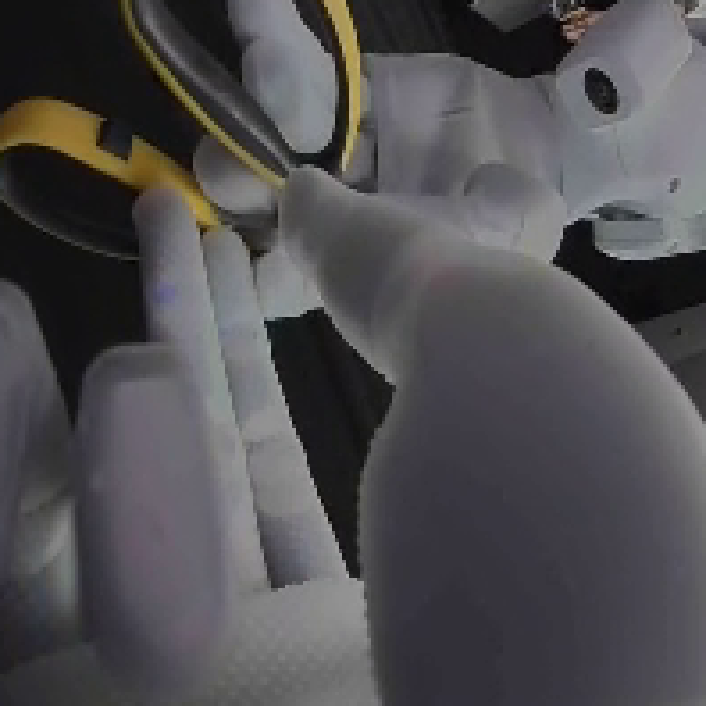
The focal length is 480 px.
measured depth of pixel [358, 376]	3.4ft
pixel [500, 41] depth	7.6ft
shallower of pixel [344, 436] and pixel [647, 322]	pixel [344, 436]
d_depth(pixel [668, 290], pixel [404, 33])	3.5ft
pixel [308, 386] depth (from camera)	2.9ft
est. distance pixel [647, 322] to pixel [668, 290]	0.8ft
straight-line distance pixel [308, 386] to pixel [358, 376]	0.6ft
